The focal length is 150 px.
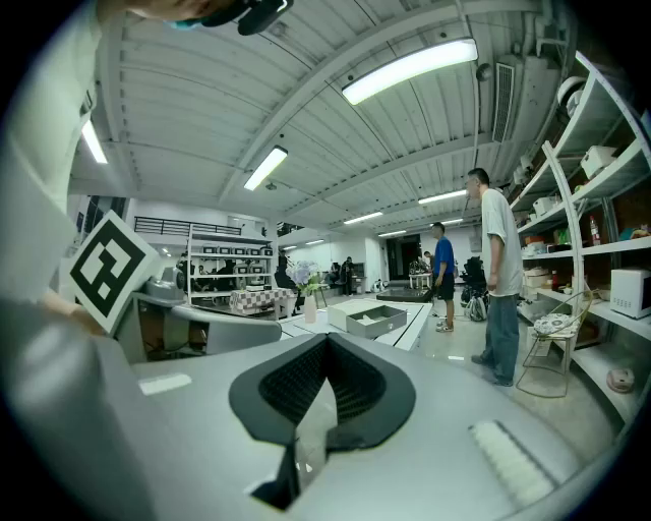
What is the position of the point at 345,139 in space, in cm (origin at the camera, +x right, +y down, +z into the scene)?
(25.0, -168.7, 186.2)

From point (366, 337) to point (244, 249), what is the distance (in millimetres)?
3444

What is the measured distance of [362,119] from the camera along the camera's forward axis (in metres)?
1.494

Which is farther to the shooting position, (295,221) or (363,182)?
(295,221)

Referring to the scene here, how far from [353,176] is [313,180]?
0.794 m

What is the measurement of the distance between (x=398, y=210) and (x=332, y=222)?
2.313 meters

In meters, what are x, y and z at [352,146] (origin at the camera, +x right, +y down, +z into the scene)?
(0.368, -1.676, 1.977)

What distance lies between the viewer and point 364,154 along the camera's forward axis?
2.154 metres

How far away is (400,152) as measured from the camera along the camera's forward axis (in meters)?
2.029

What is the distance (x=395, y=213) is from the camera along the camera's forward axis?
4.336 meters

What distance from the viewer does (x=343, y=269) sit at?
501.4cm

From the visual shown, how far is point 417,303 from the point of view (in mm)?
864

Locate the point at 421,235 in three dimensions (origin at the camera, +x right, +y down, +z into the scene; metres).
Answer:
(3.046, -0.747, 4.513)

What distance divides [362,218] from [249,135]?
3.189 meters

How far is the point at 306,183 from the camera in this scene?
9.800 ft

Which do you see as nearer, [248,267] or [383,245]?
[248,267]

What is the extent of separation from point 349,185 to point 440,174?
188.2cm

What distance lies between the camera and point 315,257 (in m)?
5.707

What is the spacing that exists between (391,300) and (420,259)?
317.8 cm

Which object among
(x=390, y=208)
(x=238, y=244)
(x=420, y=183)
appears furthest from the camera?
(x=390, y=208)

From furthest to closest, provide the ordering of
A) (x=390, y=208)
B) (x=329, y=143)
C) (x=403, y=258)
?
(x=403, y=258) → (x=390, y=208) → (x=329, y=143)

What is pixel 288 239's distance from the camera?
18.867 feet

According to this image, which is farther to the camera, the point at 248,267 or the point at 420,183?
the point at 248,267
